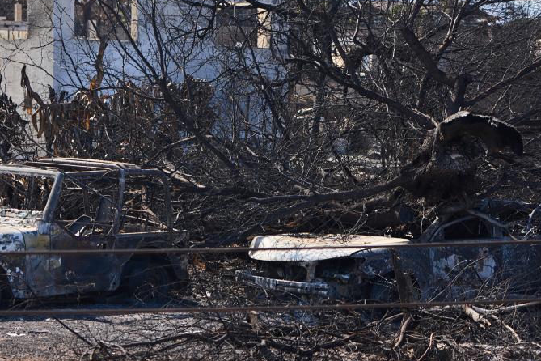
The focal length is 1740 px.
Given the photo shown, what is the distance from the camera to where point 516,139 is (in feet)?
49.8

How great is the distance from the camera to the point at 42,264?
55.4ft

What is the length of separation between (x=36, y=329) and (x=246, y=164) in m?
4.99

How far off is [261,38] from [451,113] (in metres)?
15.5

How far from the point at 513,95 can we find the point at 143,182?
16.1 ft

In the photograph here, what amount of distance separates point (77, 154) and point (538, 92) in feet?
23.5

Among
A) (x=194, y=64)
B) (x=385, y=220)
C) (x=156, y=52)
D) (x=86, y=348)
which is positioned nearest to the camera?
(x=86, y=348)

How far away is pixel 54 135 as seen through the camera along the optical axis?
26.8 metres

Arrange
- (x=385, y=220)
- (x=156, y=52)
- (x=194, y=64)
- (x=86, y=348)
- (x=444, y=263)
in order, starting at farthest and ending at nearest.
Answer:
(x=194, y=64) > (x=156, y=52) > (x=385, y=220) > (x=444, y=263) > (x=86, y=348)

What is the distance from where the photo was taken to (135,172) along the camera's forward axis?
61.9 ft

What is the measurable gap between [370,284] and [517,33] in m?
6.31

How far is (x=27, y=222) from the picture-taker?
1762 centimetres

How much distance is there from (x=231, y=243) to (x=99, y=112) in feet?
25.8

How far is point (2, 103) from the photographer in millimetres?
28296

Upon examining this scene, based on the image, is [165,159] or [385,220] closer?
[385,220]

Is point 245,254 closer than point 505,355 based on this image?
No

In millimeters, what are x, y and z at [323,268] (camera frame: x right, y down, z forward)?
(489, 805, 15995)

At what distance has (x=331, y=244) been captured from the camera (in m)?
16.0

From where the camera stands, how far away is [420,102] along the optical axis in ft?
65.2

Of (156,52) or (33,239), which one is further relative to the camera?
(156,52)

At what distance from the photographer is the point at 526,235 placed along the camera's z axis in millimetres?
15595

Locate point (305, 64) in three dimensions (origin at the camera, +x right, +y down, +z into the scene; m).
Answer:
(0.43, -1.43, 21.40)

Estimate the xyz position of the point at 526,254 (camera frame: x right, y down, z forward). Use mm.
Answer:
(2235, 645, 15243)
